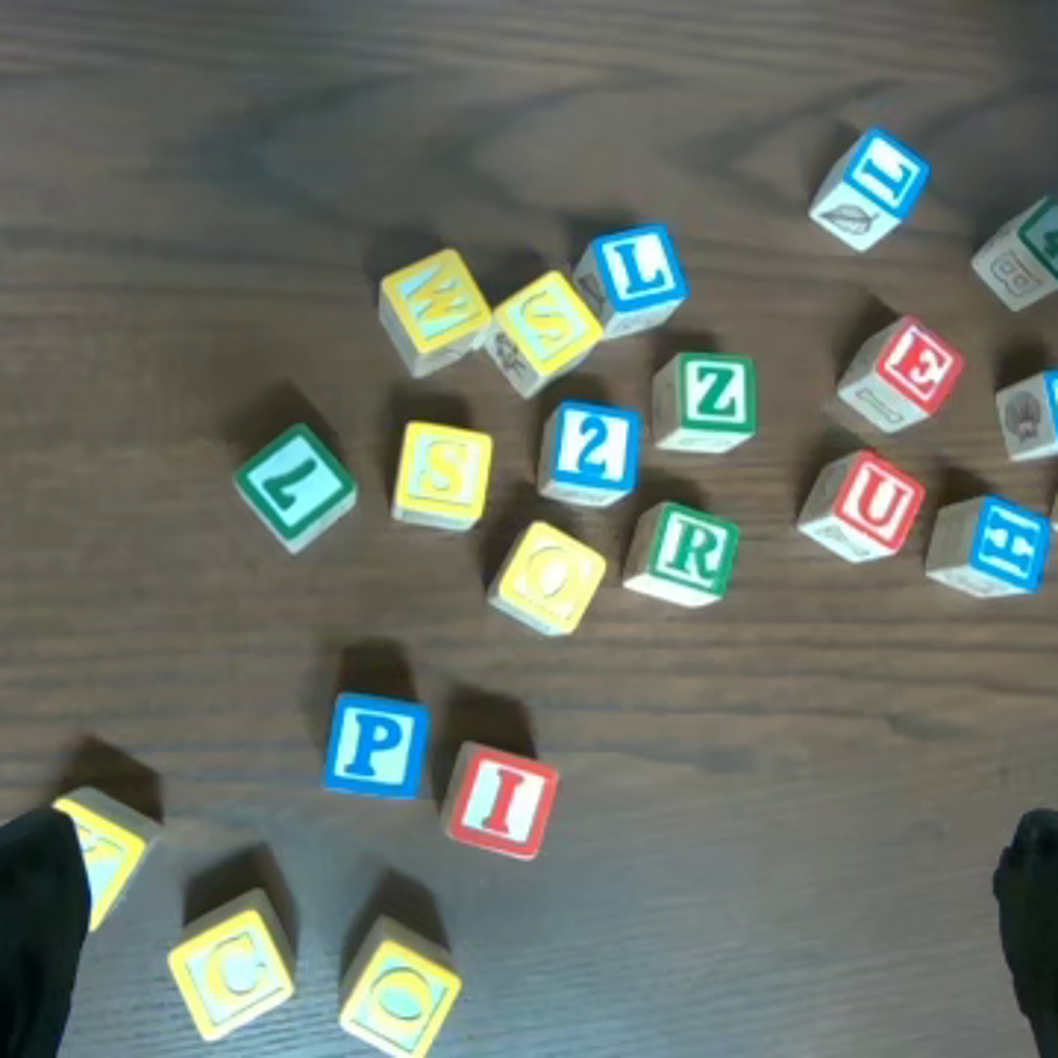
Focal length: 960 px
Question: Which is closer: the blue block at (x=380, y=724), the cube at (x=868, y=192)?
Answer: the blue block

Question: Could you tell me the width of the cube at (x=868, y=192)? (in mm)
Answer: approx. 34 mm

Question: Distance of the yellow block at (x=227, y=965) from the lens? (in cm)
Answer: approx. 29.1 cm

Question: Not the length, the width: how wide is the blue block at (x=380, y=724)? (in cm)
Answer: approx. 3.1 cm

